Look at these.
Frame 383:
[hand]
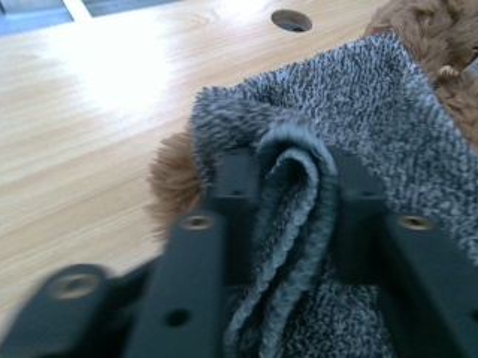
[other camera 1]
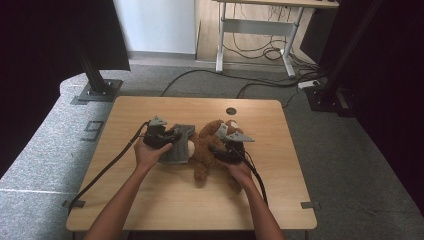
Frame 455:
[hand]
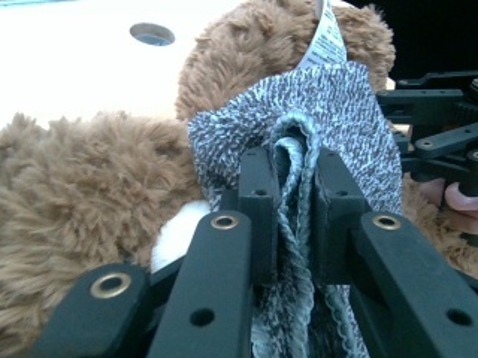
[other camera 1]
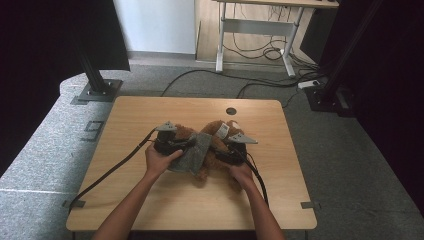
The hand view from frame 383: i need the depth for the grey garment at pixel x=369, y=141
5.0 in

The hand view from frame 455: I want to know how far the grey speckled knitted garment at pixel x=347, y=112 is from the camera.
4.9 in

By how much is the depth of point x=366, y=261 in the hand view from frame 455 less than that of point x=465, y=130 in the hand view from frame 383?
3.0 in

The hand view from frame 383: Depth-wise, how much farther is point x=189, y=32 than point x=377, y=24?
6.4 in

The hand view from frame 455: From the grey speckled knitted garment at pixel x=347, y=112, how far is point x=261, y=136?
1.5 in

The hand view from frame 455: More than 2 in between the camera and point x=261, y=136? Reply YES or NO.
YES

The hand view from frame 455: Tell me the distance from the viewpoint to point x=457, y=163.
6.1 in

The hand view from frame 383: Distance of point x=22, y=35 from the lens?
12.3 in

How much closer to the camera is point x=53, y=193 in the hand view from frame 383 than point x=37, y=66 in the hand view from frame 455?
3.1 in

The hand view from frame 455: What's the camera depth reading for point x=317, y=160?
3.8 in

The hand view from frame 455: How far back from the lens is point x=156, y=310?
2.6 in

